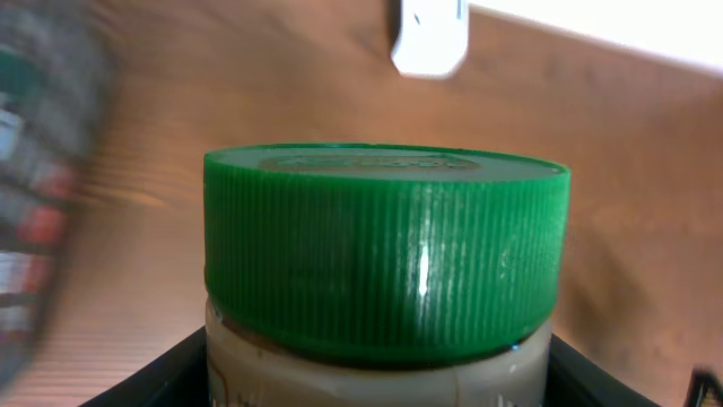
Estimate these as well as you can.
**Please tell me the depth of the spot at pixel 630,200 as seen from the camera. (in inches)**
24.3

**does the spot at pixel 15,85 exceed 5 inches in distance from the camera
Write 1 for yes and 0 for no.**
1

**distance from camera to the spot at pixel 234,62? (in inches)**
17.3

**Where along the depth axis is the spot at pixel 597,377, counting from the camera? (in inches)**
2.5

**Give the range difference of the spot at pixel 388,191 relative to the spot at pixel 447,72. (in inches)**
-19.1

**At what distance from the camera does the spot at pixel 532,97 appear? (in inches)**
23.2

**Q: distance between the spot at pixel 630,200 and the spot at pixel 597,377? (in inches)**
27.3

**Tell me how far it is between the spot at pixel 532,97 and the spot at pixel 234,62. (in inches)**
17.8

